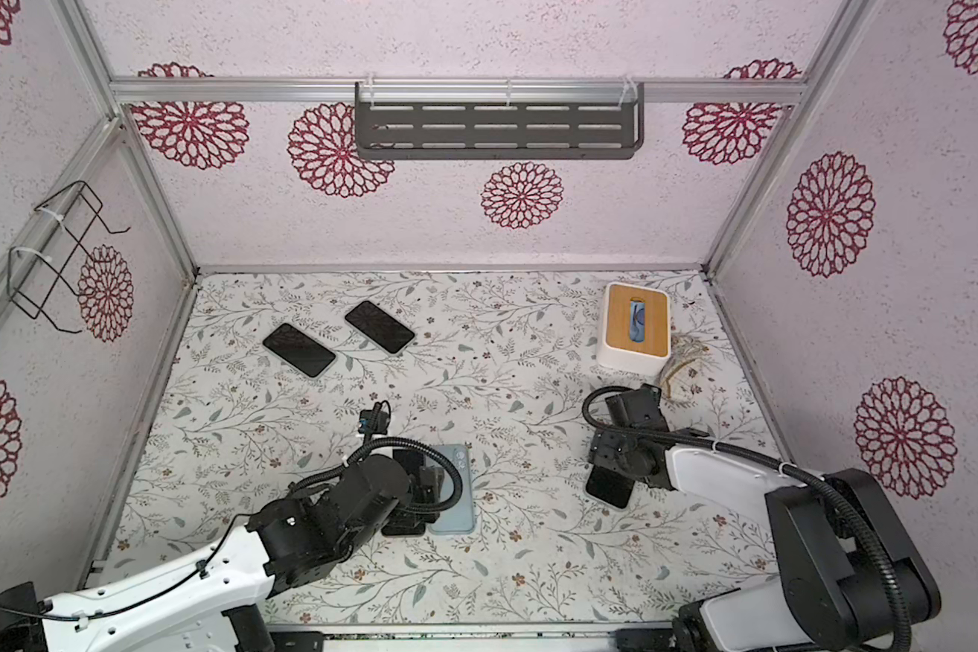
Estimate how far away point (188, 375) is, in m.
1.059
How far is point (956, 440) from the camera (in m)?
0.719
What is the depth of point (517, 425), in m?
0.997
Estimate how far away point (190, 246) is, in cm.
122.9
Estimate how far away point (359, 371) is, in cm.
106.5
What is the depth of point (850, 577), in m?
0.451
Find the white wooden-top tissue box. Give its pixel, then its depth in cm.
(637, 319), 110.9 cm
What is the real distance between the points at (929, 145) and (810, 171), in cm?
23.2
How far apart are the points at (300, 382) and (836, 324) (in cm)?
94.1
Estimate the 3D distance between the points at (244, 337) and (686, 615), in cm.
87.8
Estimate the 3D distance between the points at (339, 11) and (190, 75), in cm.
28.2
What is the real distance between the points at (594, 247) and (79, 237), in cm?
100.1
